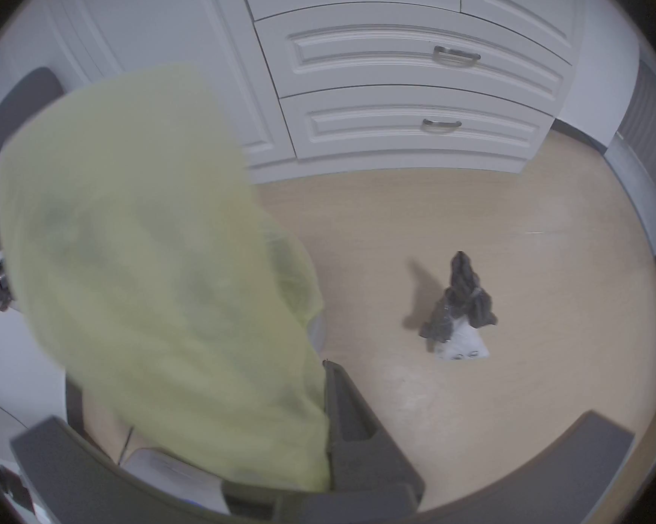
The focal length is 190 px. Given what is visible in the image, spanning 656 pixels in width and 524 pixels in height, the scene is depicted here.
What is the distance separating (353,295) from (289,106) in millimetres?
462

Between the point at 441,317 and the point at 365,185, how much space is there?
41.3 cm

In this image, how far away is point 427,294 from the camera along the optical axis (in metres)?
0.399

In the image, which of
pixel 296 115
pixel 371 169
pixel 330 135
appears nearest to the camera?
pixel 296 115

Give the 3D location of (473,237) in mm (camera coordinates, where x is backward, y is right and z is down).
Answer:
(-439, 379, -64)

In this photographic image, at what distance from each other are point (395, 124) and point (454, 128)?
0.549 feet

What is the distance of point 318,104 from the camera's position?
0.376m

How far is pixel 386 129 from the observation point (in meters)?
0.437

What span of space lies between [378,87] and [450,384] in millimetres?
644

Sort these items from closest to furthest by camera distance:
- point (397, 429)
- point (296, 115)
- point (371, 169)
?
point (397, 429) → point (296, 115) → point (371, 169)

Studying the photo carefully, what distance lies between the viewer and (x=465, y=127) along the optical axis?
1.308 feet

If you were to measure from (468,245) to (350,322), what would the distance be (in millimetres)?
354

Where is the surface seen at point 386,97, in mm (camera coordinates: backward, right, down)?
(-356, 137, -375)

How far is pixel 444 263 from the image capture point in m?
0.422

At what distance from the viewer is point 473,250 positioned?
0.425 metres

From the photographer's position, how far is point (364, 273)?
43.8cm

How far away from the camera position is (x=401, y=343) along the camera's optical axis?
36.5 centimetres

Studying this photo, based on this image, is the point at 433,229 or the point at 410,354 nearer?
the point at 410,354

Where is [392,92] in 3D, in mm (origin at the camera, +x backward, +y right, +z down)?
(-344, 150, -381)

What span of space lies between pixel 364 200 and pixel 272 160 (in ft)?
0.964

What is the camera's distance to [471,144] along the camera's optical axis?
0.442m

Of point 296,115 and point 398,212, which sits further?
point 398,212

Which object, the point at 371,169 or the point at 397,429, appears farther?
the point at 371,169
